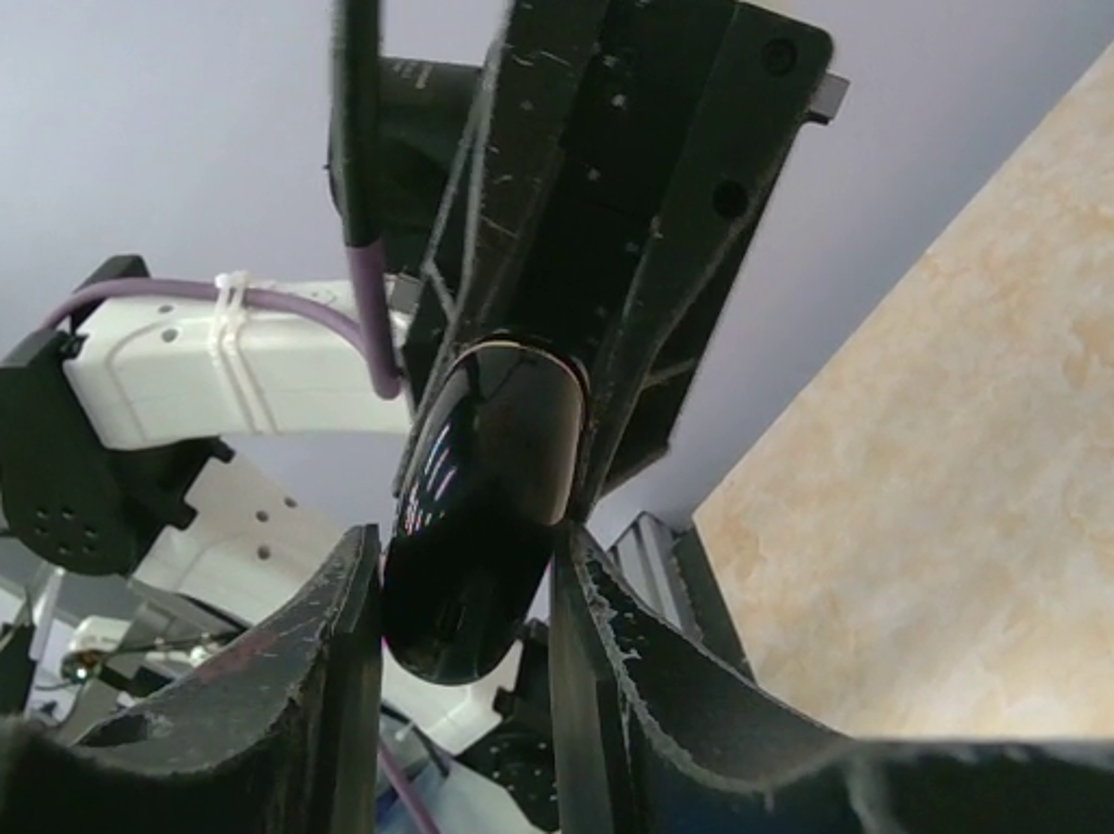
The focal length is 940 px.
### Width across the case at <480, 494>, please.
21 mm

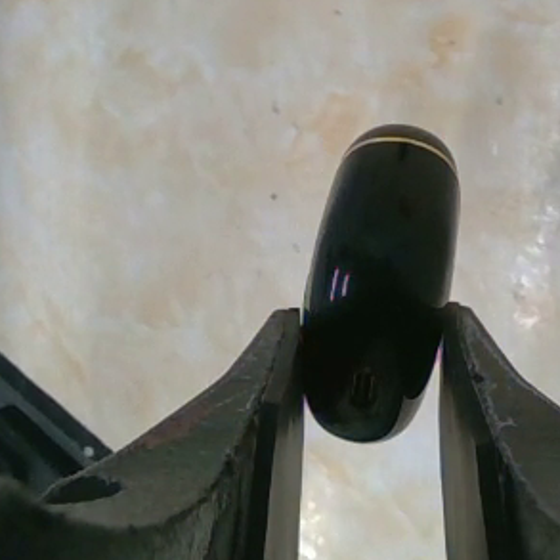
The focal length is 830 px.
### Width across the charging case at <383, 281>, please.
21 mm

